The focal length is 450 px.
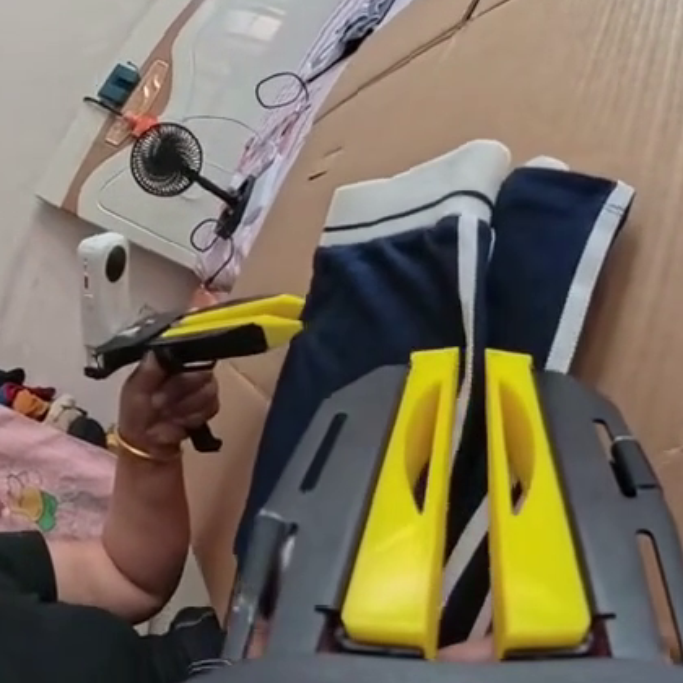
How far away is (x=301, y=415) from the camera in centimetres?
48.3

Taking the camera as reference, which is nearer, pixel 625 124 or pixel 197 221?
pixel 625 124

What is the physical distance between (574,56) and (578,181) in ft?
0.747

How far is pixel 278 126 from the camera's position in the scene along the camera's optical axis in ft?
5.590

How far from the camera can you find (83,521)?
59.54 inches

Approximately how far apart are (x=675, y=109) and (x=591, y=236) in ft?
0.447

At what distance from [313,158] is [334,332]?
0.733 m

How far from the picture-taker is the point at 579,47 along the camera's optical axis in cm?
35.9

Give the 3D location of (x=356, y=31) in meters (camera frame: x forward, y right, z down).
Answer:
(1.345, -0.003, -1.030)

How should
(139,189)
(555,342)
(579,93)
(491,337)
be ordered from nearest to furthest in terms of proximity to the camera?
(555,342) → (491,337) → (579,93) → (139,189)

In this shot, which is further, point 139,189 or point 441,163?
point 139,189

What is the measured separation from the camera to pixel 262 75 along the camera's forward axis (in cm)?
192.6

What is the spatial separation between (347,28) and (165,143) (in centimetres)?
73.6

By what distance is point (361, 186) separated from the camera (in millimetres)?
471

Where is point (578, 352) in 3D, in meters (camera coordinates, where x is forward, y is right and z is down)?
(0.248, 0.141, 0.006)

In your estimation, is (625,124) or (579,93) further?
(579,93)

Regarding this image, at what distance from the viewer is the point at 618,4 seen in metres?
0.330

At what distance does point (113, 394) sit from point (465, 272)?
7.096ft

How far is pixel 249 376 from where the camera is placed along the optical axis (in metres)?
0.808

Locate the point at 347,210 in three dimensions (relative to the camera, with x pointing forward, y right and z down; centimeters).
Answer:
(48.7, 0.3, -14.1)

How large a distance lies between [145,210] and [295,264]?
1345mm

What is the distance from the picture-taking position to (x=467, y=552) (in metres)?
0.227

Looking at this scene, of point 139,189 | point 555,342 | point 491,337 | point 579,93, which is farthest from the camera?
point 139,189
